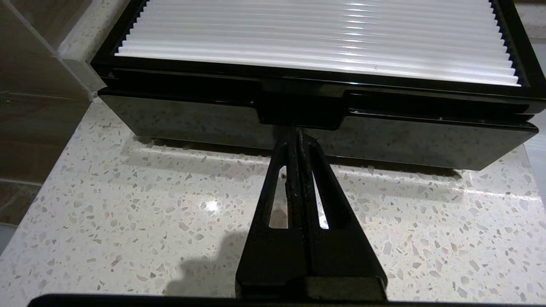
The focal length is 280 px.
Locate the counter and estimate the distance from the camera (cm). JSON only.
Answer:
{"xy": [128, 205], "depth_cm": 17.4}

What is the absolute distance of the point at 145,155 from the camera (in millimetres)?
191

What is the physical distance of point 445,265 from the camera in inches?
5.93

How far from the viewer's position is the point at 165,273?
0.15 metres

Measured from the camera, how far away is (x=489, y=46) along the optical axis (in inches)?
5.39

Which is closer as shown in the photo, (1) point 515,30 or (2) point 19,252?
(1) point 515,30

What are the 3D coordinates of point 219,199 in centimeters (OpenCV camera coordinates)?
(-3.4, 2.7, 17.3)

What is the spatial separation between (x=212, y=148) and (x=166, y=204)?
47 millimetres

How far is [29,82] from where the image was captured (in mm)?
204

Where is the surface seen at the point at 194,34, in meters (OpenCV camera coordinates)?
(-0.042, -0.065, 0.146)

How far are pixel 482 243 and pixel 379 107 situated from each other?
10.2 cm

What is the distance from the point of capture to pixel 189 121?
15.9 cm

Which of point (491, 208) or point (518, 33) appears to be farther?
point (491, 208)

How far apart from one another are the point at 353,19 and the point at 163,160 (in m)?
0.15

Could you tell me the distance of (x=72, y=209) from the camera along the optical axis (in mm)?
175

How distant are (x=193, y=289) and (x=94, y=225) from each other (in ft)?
0.25

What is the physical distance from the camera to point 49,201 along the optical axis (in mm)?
178

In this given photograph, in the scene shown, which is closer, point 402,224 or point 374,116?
point 374,116
